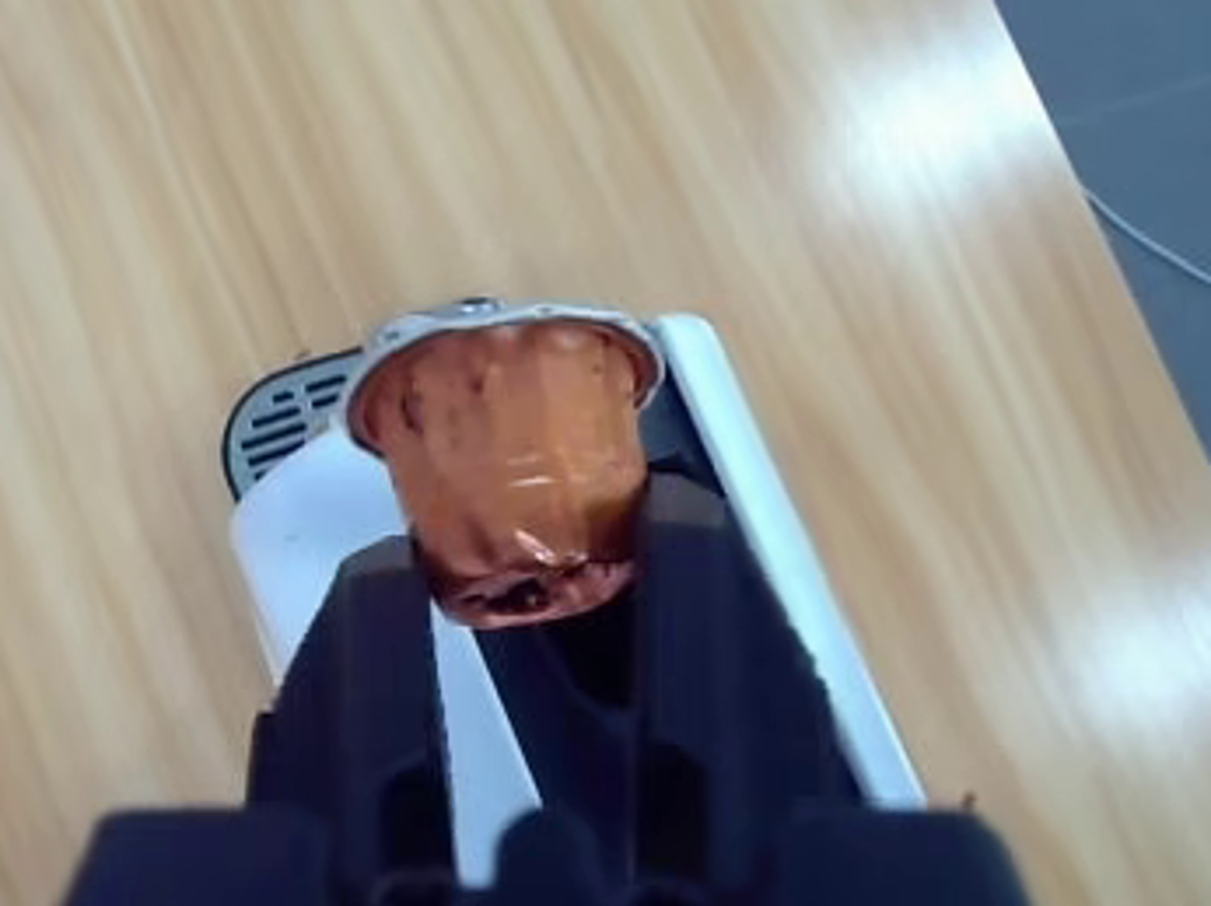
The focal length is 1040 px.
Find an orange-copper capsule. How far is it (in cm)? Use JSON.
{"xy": [495, 407], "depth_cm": 11.0}
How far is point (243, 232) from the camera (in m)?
0.385
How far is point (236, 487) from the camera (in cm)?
34.2
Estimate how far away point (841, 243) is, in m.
0.447
